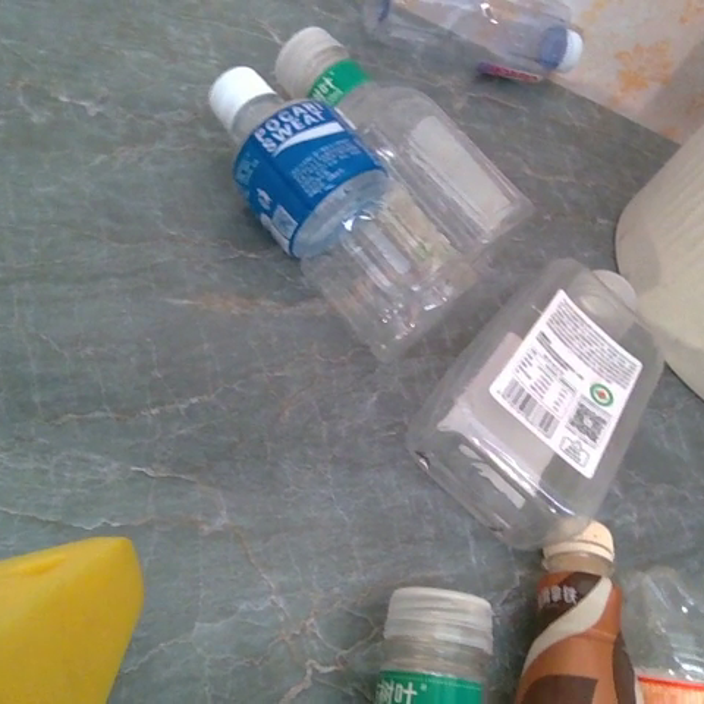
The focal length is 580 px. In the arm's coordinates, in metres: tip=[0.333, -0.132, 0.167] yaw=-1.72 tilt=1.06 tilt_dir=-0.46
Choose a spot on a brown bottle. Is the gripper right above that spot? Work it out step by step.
Brown bottle: pixel (572, 631)
Going straight down, the gripper lands at: (236, 634)
Gap right in the picture ≈ 0.127 m
Gap up in the picture ≈ 0.003 m
Picture right, in the arm's axes = (cos(yaw), sin(yaw)) = (cos(-1.72), sin(-1.72)) = (-0.149, -0.989)
Picture up, in the arm's axes = (-sin(yaw), cos(yaw)) = (0.989, -0.149)
Move = gap right · picture right + gap up · picture up = 0.127 · (-0.149, -0.989) + 0.003 · (0.989, -0.149) = (-0.016, -0.126) m
New position = tip + move = (0.333, -0.132) + (-0.016, -0.126) = (0.317, -0.258) m
Distance to move = √((-0.016)² + (-0.126)²) = 0.127 m
Lined up (within 0.02 m)? 0.127 ≥ 0.02, so no
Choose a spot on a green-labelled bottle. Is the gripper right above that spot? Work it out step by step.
Green-labelled bottle: pixel (434, 653)
Going straight down, the gripper lands at: (236, 634)
Gap right in the picture ≈ 0.060 m
Gap up in the picture ≈ -0.007 m
Picture right, in the arm's axes = (cos(yaw), sin(yaw)) = (cos(-1.72), sin(-1.72)) = (-0.149, -0.989)
Picture up, in the arm's axes = (-sin(yaw), cos(yaw)) = (0.989, -0.149)
Move = gap right · picture right + gap up · picture up = 0.060 · (-0.149, -0.989) + (-0.007) · (0.989, -0.149) = (-0.016, -0.058) m
New position = tip + move = (0.333, -0.132) + (-0.016, -0.058) = (0.317, -0.190) m
Distance to move = √((-0.016)² + (-0.058)²) = 0.060 m
Lined up (within 0.02 m)? 0.060 ≥ 0.02, so no
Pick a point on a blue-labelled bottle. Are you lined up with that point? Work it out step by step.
Blue-labelled bottle: pixel (302, 176)
Going straight down, the gripper lands at: (236, 634)
Gap right in the picture ≈ -0.011 m (measured parallel to the ground, though from here the point appears right of the landing spot)
Gap up in the picture ≈ 0.178 m
Picture right, in the arm's axes = (cos(yaw), sin(yaw)) = (cos(-1.72), sin(-1.72)) = (-0.149, -0.989)
Picture up, in the arm's axes = (-sin(yaw), cos(yaw)) = (0.989, -0.149)
Move = gap right · picture right + gap up · picture up = -0.011 · (-0.149, -0.989) + 0.178 · (0.989, -0.149) = (0.178, -0.016) m
New position = tip + move = (0.333, -0.132) + (0.178, -0.016) = (0.511, -0.148) m
Distance to move = √(0.178² + (-0.016)²) = 0.179 m
Lined up (within 0.02 m)? 0.179 ≥ 0.02, so no
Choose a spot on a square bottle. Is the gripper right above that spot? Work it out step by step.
Square bottle: pixel (541, 404)
Going straight down, the gripper lands at: (236, 634)
Gap right in the picture ≈ 0.111 m
Gap up in the picture ≈ 0.096 m
Picture right, in the arm's axes = (cos(yaw), sin(yaw)) = (cos(-1.72), sin(-1.72)) = (-0.149, -0.989)
Picture up, in the arm's axes = (-sin(yaw), cos(yaw)) = (0.989, -0.149)
Move = gap right · picture right + gap up · picture up = 0.111 · (-0.149, -0.989) + 0.096 · (0.989, -0.149) = (0.078, -0.124) m
New position = tip + move = (0.333, -0.132) + (0.078, -0.124) = (0.411, -0.256) m
Distance to move = √(0.078² + (-0.124)²) = 0.146 m
Lined up (within 0.02 m)? 0.146 ≥ 0.02, so no
